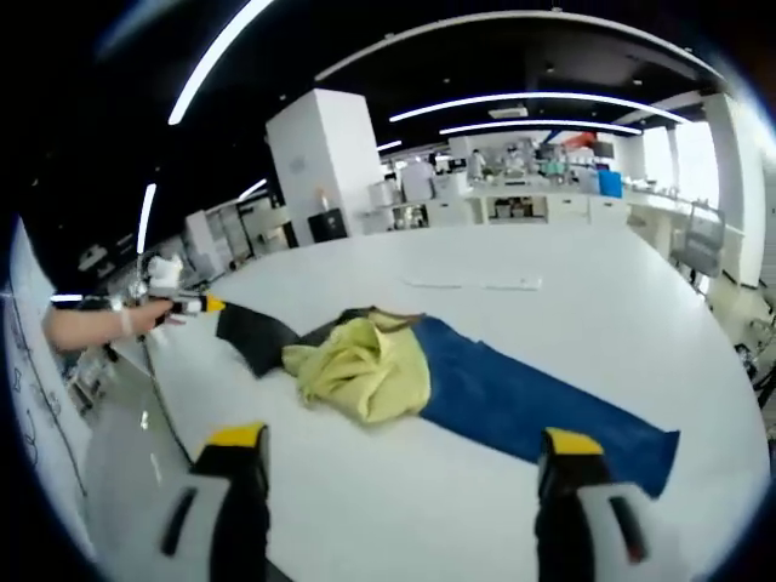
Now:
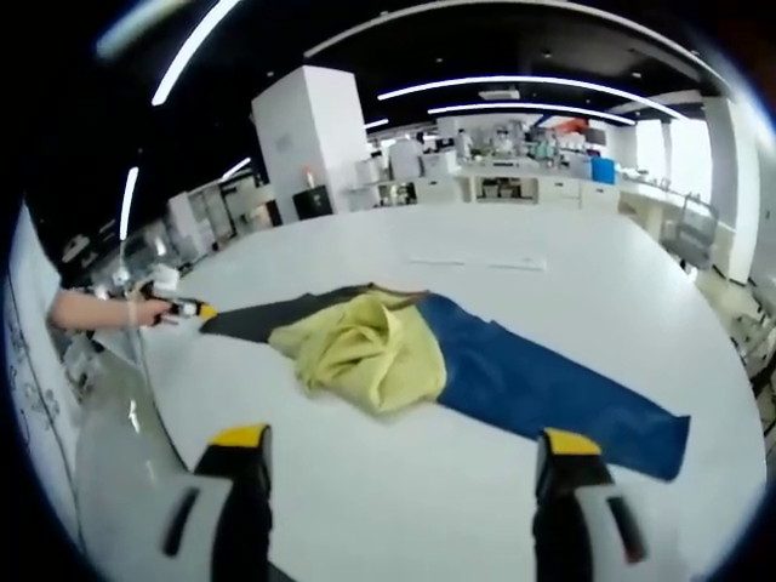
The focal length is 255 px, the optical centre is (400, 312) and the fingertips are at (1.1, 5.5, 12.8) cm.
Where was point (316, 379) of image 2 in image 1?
[314, 393]
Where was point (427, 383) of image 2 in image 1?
[411, 398]
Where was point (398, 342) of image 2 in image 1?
[390, 361]
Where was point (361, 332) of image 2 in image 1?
[356, 352]
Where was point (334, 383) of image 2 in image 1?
[329, 397]
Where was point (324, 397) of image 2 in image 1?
[321, 409]
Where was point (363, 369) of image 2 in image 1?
[355, 385]
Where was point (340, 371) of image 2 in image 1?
[335, 387]
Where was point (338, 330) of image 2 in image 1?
[335, 350]
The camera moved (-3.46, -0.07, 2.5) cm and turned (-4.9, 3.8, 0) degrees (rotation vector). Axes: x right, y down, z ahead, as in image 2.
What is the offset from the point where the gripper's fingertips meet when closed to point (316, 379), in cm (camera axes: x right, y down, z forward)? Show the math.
Same point in image 1: (314, 393)
Lens distortion: too large to triangulate
Depth: about 29.7 cm
Right of the camera: about -10.4 cm
Down from the camera: about 8.3 cm
Offset = (right, down, depth) - fingertips = (-10.4, 8.3, 29.7) - (1.1, 5.5, 12.8) = (-11.5, 2.8, 16.9) cm
Between the fingers? no
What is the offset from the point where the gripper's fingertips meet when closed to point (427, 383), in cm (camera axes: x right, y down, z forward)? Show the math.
Same point in image 1: (411, 398)
Lens distortion: small
Corrected for the turn = (411, 398) rotated by (4.9, -3.8, 0) degrees = (394, 374)
Shift in x = 394 - 427 = -33 px
Pixels from centre = 394 - 400 = -6 px
Depth = (focal length * move right - pixels from centre * move ahead) / shift = (255 * (-3.46) - (-6) * 2.5) / (-33) = (-882.3 - (-15)) / (-33) = -867.3 / (-33) = 26.3 cm
Right of the camera: about 2.8 cm
Down from the camera: about 7.6 cm
Offset = (right, down, depth) - fingertips = (2.8, 7.6, 26.3) - (1.1, 5.5, 12.8) = (1.7, 2.1, 13.5) cm
Between the fingers? no
